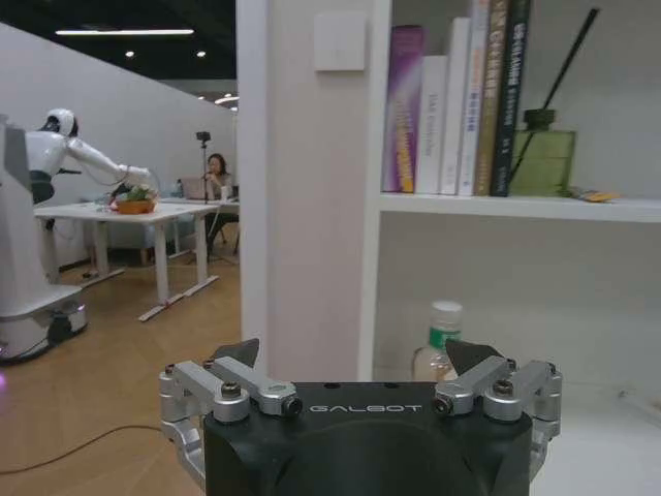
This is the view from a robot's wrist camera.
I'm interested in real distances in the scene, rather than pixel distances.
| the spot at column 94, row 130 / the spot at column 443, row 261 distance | 4.58 metres |
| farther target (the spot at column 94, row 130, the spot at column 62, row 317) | the spot at column 94, row 130 |
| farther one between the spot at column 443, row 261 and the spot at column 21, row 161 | the spot at column 21, row 161 |
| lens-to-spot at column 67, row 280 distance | 3.69 metres |
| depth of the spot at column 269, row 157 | 0.74 metres |
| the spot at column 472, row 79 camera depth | 0.49 metres |
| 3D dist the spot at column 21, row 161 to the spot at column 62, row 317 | 0.94 metres |
